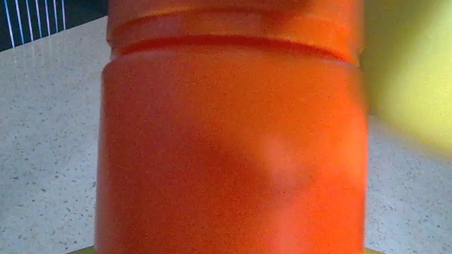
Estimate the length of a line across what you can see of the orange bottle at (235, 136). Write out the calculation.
True size: about 4.4 cm
Endpoints: (100, 132), (366, 141)
Apparent size = sqrt((366 - 100)^2 + (141 - 132)^2) = 266 px
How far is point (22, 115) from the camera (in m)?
0.403
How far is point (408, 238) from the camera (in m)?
0.372
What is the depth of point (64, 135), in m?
0.391
